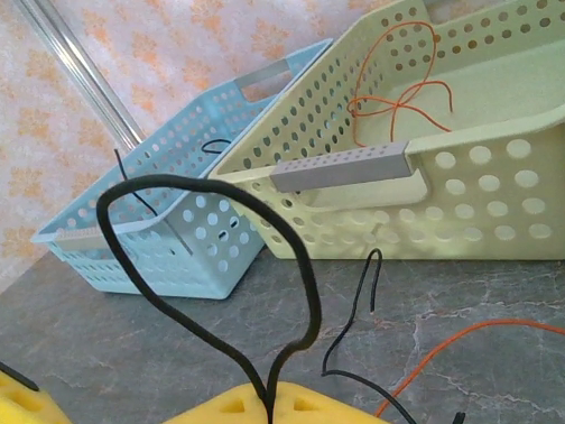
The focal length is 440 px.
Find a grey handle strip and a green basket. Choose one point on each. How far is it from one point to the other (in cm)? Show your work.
Grey handle strip: pixel (380, 163), depth ≈ 19.8 cm
Green basket: pixel (499, 186), depth ≈ 18.9 cm
Difference across the image ≈ 5.1 cm
Depth difference = 19.8 - 18.9 = 0.9 cm
Straight-line distance = sqrt(difference across the image^2 + depth difference^2) = sqrt(5.1^2 + 0.9^2) = 5.2 cm
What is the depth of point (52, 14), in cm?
67.9
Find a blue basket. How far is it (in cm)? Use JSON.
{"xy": [193, 250], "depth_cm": 29.2}
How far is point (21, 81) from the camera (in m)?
0.667
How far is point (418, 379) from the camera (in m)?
0.196
